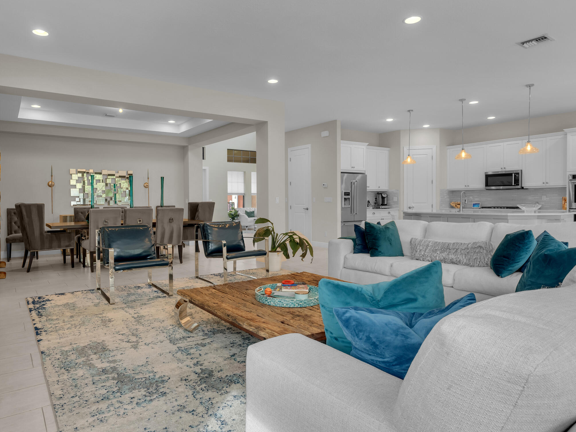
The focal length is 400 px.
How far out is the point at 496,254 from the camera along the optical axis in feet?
11.9

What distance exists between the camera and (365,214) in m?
8.79

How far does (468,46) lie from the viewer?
4.28 m

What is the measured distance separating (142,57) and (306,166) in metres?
4.94

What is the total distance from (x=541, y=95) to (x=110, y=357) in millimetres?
6905

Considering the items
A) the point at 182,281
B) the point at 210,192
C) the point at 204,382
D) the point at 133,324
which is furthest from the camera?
the point at 210,192

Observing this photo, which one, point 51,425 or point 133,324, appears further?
point 133,324

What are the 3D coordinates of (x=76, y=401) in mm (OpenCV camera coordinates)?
(-1146, 1000, 2083)

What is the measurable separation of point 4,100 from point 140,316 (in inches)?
173

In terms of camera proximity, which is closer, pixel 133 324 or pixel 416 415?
pixel 416 415

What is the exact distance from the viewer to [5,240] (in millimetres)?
6572

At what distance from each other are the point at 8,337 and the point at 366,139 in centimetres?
826

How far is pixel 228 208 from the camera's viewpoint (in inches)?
478

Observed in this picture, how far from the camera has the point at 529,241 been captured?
11.3 feet

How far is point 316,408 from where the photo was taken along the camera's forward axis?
1031 mm

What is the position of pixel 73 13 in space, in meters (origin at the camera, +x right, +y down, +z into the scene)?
(-1.83, -1.73, 3.20)

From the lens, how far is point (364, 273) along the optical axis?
14.6ft

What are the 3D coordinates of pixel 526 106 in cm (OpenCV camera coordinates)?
(404, -188, 716)

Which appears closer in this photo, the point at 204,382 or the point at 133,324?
the point at 204,382

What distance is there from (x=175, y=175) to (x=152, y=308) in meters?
6.27

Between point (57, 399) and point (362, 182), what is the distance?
733cm

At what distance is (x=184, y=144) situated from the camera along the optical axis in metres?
9.25

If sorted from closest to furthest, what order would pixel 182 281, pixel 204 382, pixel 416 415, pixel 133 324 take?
pixel 416 415 → pixel 204 382 → pixel 133 324 → pixel 182 281
